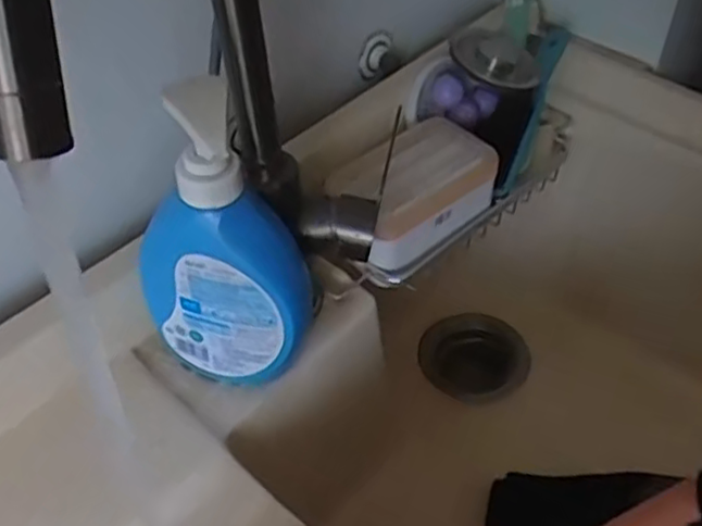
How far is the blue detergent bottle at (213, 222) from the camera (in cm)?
42.4
